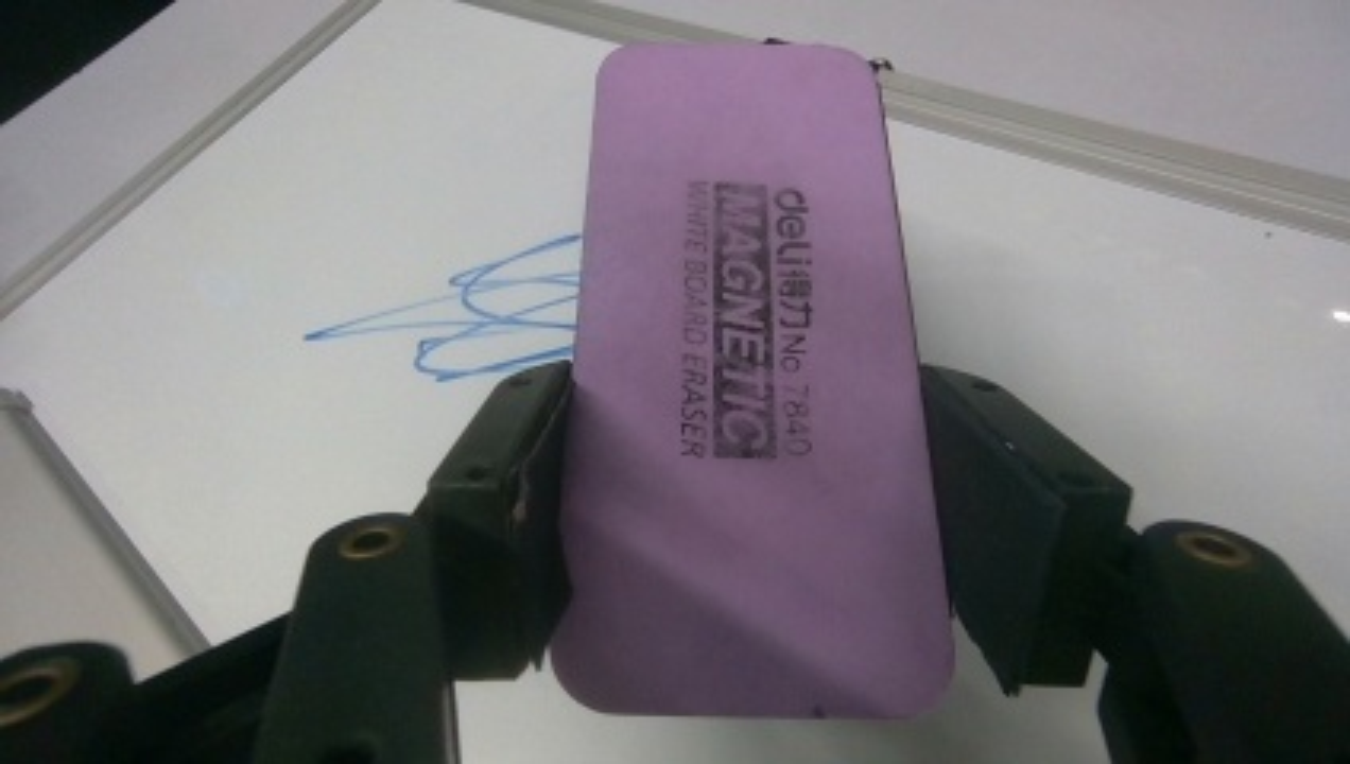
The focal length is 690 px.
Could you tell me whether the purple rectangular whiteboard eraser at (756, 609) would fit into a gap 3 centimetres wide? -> no
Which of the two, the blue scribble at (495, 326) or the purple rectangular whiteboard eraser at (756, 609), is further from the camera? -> the blue scribble
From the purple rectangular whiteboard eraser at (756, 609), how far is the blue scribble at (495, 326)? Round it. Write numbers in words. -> fifteen centimetres
